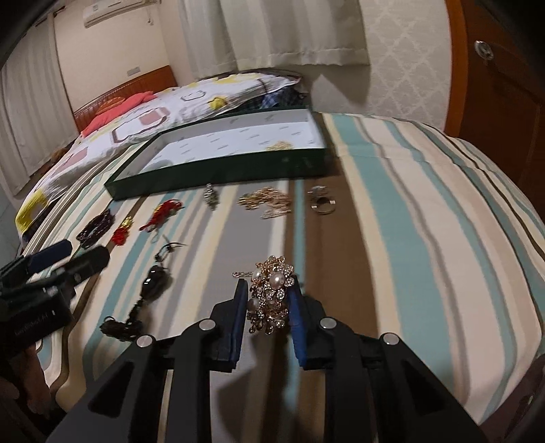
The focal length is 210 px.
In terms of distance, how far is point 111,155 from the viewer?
1.826ft

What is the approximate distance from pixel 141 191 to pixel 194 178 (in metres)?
0.094

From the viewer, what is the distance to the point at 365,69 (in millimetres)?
577

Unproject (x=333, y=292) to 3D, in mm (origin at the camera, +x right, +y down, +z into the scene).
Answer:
(46, 40, 133)

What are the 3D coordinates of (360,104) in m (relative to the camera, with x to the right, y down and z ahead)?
(0.415, -0.563, 0.714)

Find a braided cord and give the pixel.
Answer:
(153, 284)

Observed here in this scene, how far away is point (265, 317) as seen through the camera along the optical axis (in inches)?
4.44

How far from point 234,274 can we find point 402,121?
532 millimetres

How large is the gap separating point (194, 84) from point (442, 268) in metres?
1.848

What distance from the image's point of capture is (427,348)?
3.50 inches

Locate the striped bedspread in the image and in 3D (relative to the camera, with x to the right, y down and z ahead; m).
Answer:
(425,222), at (0.155, -0.011, 0.159)

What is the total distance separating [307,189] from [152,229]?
0.174 metres

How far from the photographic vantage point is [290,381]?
0.316ft

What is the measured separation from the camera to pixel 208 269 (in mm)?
162

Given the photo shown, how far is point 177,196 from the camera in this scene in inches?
9.67

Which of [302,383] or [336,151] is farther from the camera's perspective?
[336,151]

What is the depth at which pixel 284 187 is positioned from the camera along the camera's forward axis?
22.1 cm

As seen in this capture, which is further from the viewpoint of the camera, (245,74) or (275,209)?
(245,74)

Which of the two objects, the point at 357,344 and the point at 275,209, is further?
the point at 275,209
